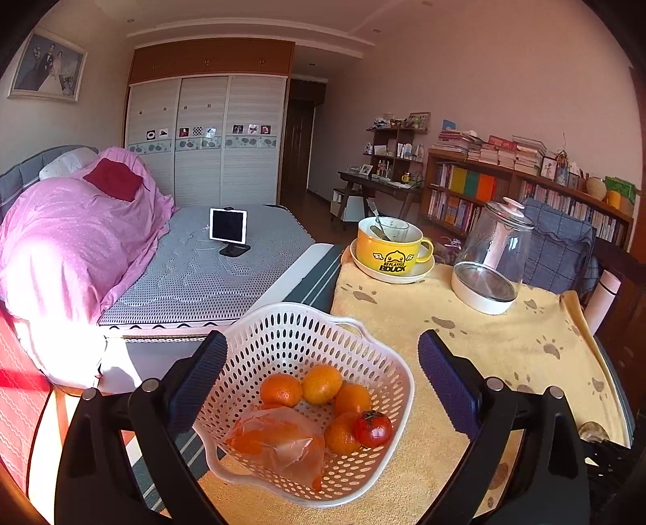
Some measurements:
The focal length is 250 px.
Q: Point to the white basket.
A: (387, 364)
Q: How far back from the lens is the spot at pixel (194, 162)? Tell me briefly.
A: Its depth is about 2921 mm.
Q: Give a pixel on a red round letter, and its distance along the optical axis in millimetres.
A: I can't see the red round letter here.
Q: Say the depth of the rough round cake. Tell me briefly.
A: I can't spot any rough round cake.
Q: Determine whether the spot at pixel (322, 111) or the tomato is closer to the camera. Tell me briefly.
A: The tomato is nearer.
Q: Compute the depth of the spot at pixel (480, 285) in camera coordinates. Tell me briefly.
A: That's 381 mm.
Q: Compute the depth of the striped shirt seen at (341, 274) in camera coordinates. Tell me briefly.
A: I can't tell, because I don't see any striped shirt.
